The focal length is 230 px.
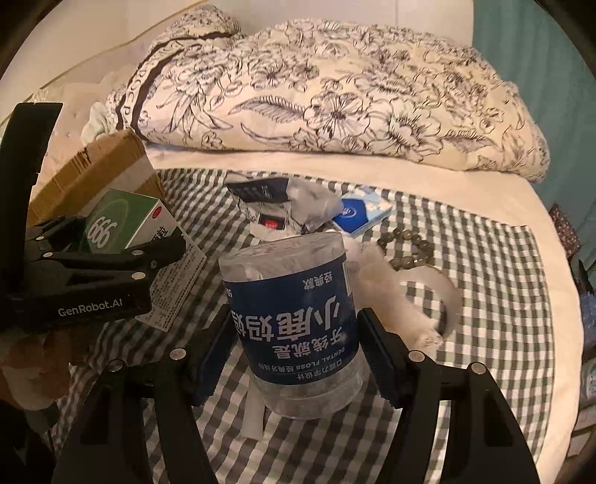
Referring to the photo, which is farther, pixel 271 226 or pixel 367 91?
pixel 367 91

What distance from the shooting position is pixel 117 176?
0.192 m

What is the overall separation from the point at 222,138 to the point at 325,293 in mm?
392

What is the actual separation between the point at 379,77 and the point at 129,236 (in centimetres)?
42.9

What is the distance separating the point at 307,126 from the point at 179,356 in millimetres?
355

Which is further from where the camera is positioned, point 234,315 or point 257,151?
point 257,151

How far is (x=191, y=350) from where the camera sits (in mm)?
77

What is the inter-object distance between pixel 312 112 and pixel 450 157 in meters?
0.246

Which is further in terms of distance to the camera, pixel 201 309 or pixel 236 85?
pixel 236 85

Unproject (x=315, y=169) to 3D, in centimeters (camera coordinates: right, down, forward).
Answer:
(2.8, -12.5, 34.4)

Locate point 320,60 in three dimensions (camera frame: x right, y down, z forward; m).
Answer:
(0.044, -0.360, 0.325)

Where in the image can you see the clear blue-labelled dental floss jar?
(294,319)

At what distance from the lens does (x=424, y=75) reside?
28.6 centimetres

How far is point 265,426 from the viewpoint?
141mm

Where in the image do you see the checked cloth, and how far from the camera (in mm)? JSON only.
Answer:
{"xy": [484, 260], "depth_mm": 206}

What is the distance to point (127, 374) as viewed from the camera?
6.0cm

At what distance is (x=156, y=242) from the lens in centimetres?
12.3

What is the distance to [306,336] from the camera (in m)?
0.090

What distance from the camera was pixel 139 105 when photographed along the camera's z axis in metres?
0.361
